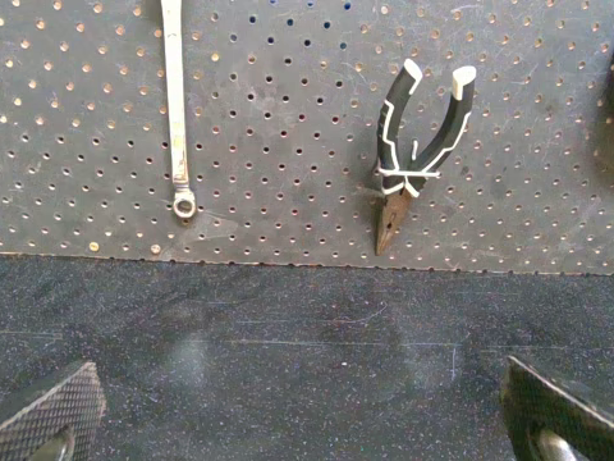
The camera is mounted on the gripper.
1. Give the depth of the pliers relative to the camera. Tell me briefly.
Its depth is about 299 millimeters.
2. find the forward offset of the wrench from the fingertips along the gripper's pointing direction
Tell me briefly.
Estimated 244 millimeters.
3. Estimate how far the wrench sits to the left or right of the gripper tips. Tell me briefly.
105 millimeters left to line up with the wrench.
